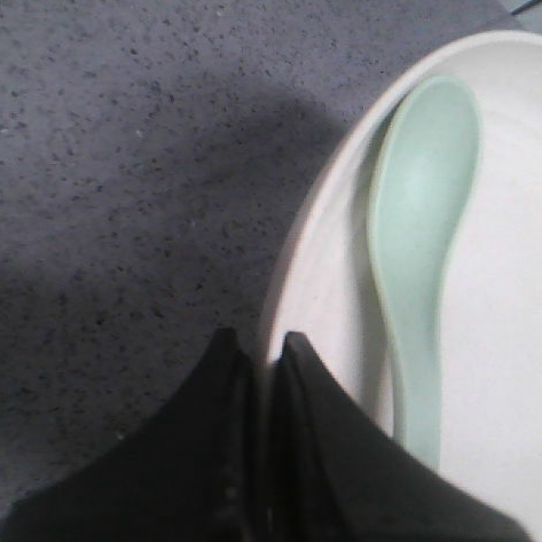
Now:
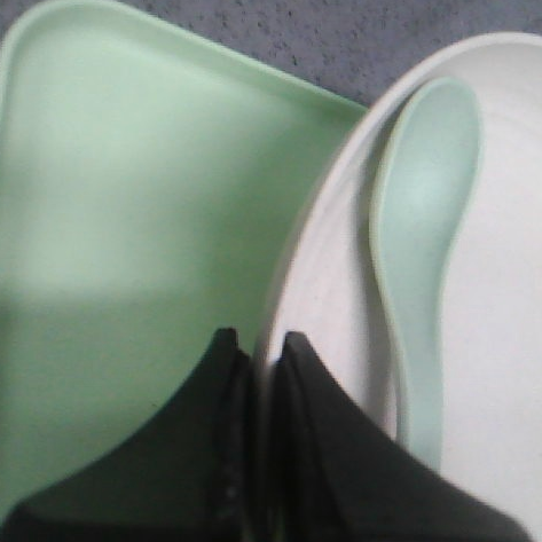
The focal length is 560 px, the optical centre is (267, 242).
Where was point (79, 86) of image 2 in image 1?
hidden
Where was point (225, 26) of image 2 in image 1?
hidden
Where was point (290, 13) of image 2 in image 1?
hidden
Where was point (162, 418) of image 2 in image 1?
on the gripper
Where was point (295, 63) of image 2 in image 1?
hidden
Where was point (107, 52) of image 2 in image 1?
hidden
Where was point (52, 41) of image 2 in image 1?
hidden
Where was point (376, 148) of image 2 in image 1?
moved
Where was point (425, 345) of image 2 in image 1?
moved
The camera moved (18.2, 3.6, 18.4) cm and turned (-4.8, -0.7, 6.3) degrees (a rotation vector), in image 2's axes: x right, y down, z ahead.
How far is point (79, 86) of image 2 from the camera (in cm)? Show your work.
Match in image 1: hidden, so can't triangulate
Depth ≈ 18.3 cm
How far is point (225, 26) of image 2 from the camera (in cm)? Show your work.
Match in image 1: hidden, so can't triangulate
Depth ≈ 23.3 cm
